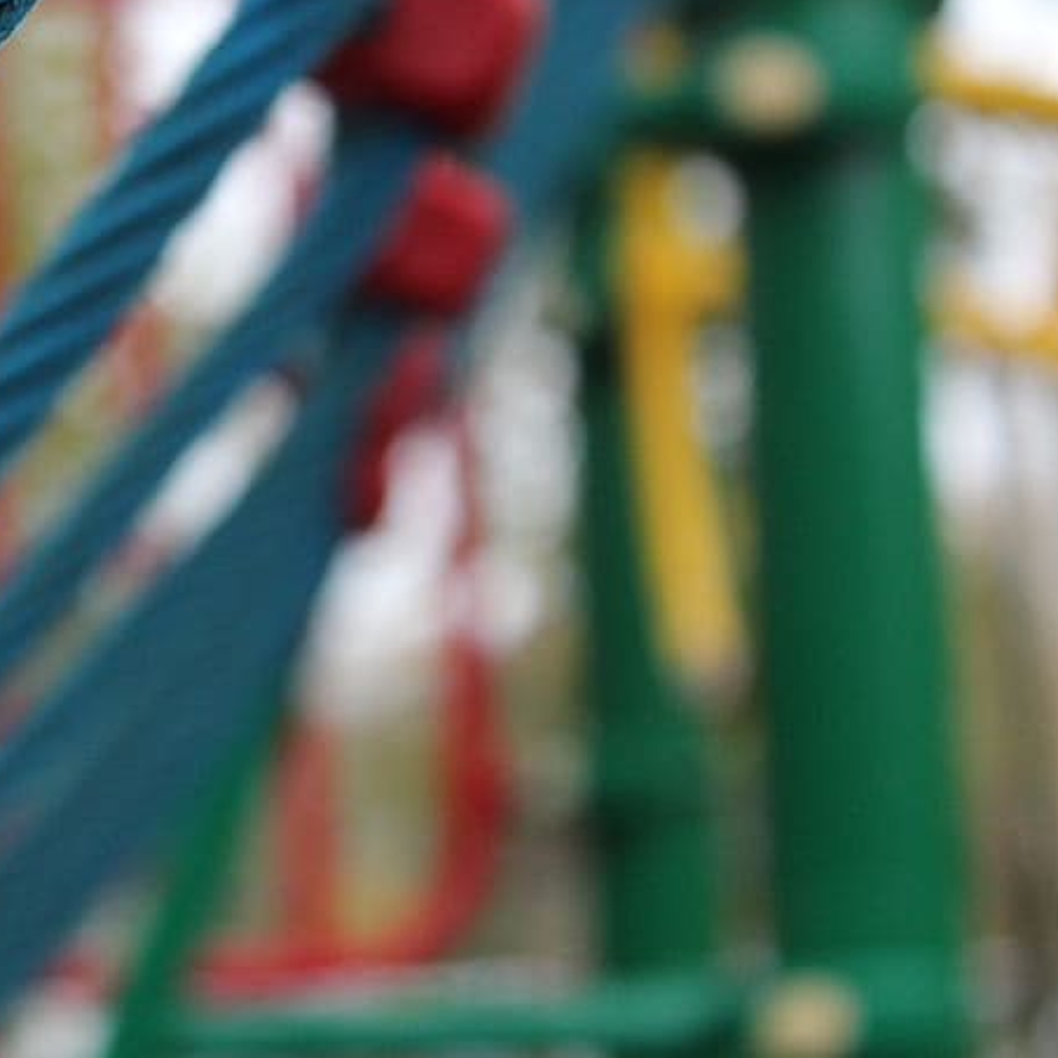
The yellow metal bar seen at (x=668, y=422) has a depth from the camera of 2.79 metres.
